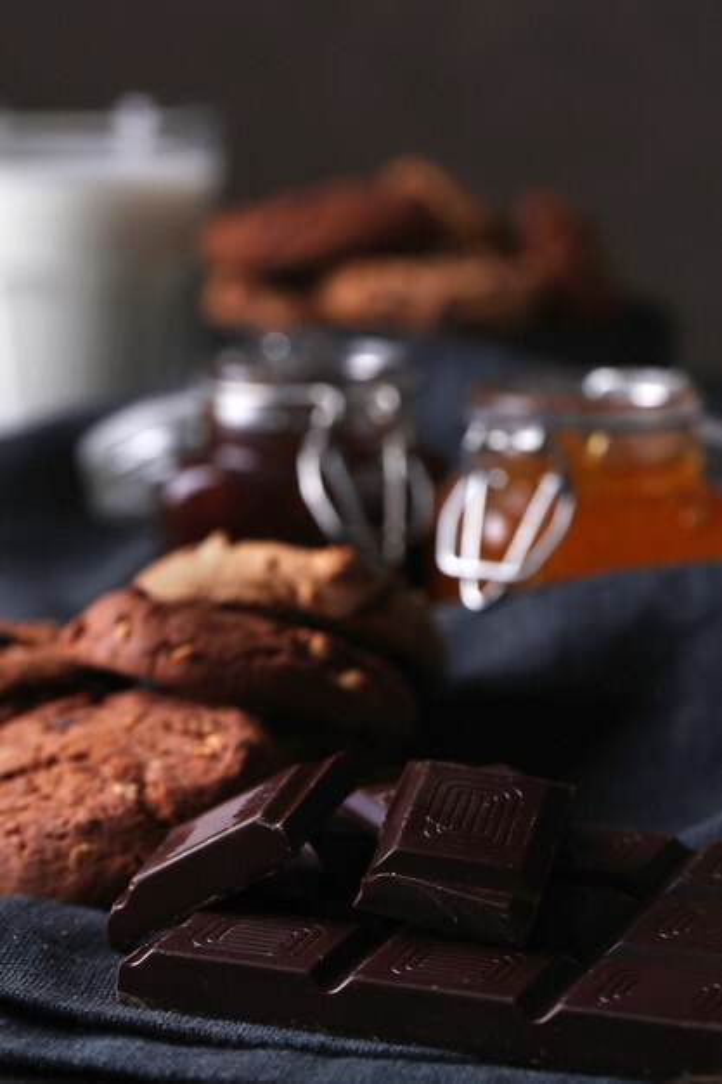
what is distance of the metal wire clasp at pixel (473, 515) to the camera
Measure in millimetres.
Around 649 millimetres.
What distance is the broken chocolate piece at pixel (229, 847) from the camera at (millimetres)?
480 millimetres.
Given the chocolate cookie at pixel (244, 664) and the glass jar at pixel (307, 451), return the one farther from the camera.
The glass jar.
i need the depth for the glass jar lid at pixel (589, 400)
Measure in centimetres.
Around 66 centimetres.
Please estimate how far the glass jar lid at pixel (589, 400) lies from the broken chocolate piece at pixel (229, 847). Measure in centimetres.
Roughly 21 centimetres in a straight line.
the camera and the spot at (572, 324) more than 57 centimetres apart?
yes
